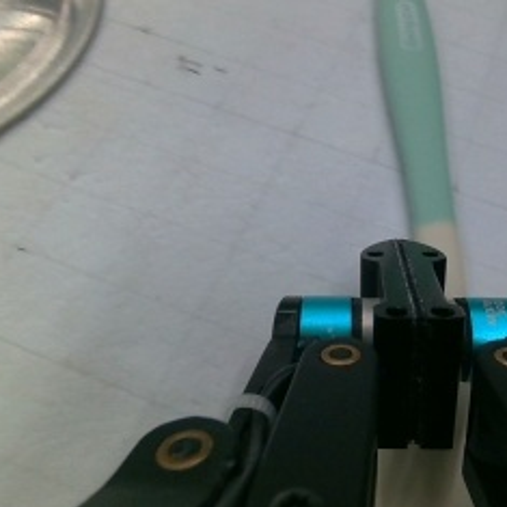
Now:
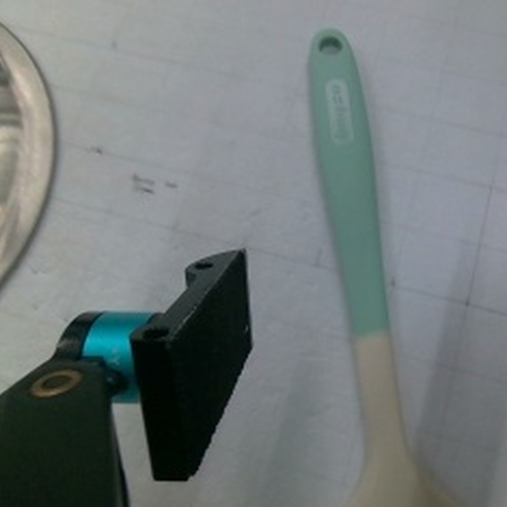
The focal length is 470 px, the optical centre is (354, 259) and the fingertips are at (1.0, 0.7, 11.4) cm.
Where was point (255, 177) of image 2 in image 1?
[313, 76]
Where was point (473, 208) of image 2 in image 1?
out of view
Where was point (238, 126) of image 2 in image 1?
[299, 32]
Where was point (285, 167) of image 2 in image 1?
[346, 72]
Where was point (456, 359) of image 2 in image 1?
out of view
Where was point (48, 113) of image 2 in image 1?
out of view
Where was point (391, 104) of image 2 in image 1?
[453, 39]
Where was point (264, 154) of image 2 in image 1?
[324, 58]
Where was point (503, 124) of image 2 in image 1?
out of view
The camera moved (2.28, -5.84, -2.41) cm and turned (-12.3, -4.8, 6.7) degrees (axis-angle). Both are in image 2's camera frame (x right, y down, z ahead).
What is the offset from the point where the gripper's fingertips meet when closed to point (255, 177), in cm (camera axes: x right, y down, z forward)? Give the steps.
In image 1: (313, 76)
Lens distortion: small
Without the rotation = (313, 76) rotated by (12.3, 4.8, -6.7) degrees = (320, -46)
Parallax in y = -46 - 177 = -223 px
Pixels from centre = -46 - 259 = -305 px
Depth = (focal length × move down - pixels from centre × move ahead) / parallax = (470 × (-5.84) - (-305) × (-2.41)) / (-223) = (-2744.8 - 735.05) / (-223) = -3479.85 / (-223) = 15.6 cm
Right of the camera = (x - centre x) × depth / focal length = (255 - 354) × 15.6 / 470 = -3.3 cm
Down from the camera = (y - centre y) × depth / focal length = (177 - 259) × 15.6 / 470 = -2.7 cm
Offset = (right, down, depth) - fingertips = (-3.3, -2.7, 15.6) - (1.0, 0.7, 11.4) = (-4.3, -3.4, 4.2) cm
Between the fingers? no
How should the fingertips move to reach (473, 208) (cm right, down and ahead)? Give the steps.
In image 1: out of view, so can't triangulate
Depth ≈ 15.1 cm
Right of the camera = (x - centre x) × depth / focal length = (473 - 354) × 15.1 / 470 = 3.8 cm
Down from the camera = (y - centre y) × depth / focal length = (208 - 259) × 15.1 / 470 = -1.6 cm
Offset = (right, down, depth) - fingertips = (3.8, -1.6, 15.1) - (1.0, 0.7, 11.4) = (2.8, -2.3, 3.7) cm
Between the fingers? no
